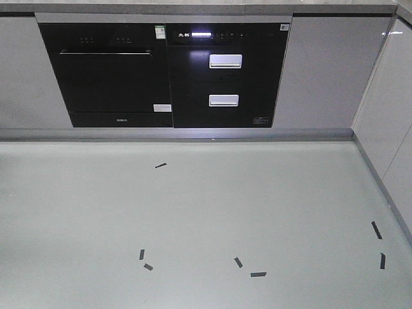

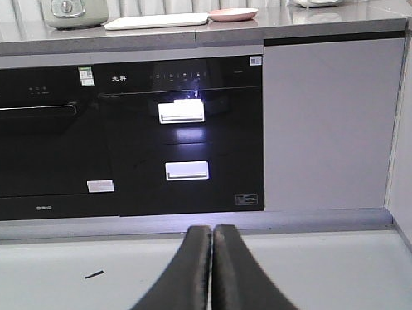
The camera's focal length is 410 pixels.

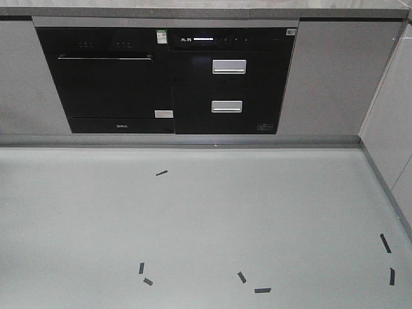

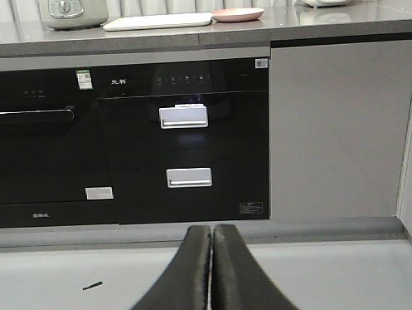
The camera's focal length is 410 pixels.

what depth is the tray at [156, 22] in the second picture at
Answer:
Roughly 1.55 metres from the viewpoint.
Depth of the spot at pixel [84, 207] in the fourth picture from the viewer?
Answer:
I'd estimate 1.60 metres.
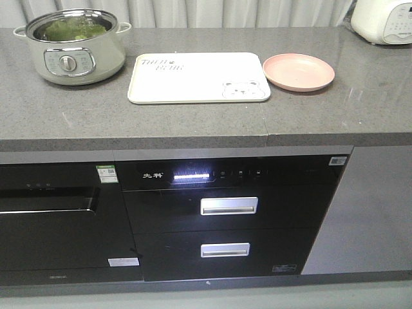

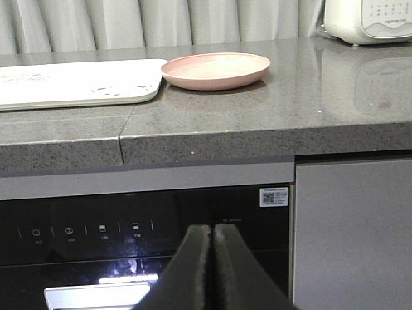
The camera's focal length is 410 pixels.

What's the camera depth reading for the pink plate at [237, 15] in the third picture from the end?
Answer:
It's roughly 1.40 metres from the lens.
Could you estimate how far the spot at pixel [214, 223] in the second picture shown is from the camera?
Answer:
Somewhere near 1.69 metres.
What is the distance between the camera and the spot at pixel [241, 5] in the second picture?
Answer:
Around 1.91 metres.
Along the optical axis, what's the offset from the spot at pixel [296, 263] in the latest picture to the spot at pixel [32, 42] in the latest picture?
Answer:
Close to 0.49 metres.
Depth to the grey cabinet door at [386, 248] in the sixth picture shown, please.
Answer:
The depth is 0.61 metres.
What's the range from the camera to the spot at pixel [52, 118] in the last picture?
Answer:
Estimated at 0.60 metres.
